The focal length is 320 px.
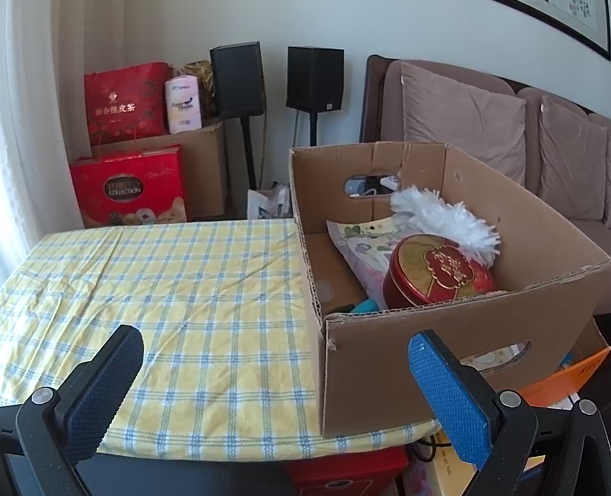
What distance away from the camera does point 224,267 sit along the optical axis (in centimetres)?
43.1

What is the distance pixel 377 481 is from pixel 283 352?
0.23 meters

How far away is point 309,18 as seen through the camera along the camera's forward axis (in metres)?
0.98

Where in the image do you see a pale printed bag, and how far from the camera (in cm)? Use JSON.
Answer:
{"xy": [363, 248], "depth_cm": 42.8}

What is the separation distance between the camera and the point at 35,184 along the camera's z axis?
50.5 cm

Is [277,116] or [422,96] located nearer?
[422,96]

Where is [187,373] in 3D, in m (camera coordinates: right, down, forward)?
(-0.113, 0.123, 0.282)

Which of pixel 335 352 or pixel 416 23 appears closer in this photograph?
pixel 335 352

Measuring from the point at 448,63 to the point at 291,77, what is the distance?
2.268ft

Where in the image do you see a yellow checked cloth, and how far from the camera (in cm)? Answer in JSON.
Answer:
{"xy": [179, 285], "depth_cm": 39.3}

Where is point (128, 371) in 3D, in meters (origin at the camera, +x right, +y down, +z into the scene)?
(-0.055, 0.040, 0.084)

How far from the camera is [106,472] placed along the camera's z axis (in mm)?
188

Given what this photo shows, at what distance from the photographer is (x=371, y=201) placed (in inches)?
19.39

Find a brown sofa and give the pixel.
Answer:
[571,180]

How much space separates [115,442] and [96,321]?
0.17 metres

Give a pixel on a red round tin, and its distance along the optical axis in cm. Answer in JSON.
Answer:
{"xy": [438, 272], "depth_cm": 27.8}

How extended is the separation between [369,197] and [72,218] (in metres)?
0.69

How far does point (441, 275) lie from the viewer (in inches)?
10.88

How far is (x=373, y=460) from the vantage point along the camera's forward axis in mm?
308

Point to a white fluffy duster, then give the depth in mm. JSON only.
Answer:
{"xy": [446, 217], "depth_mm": 388}

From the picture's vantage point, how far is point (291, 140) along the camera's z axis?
118.0cm

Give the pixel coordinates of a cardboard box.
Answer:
(456, 348)
